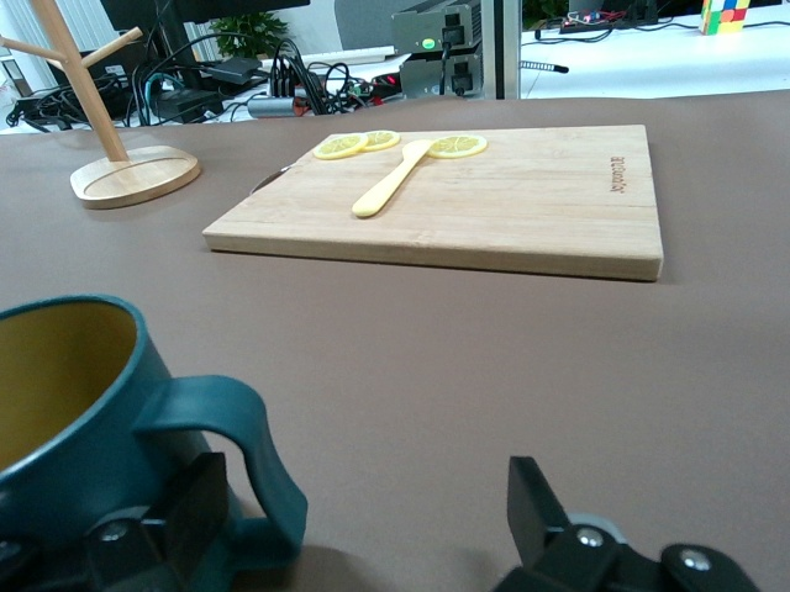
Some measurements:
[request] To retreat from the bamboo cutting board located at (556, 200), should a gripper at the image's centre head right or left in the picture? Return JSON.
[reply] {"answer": "left"}
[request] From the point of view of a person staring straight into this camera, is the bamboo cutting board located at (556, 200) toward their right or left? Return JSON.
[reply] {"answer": "left"}
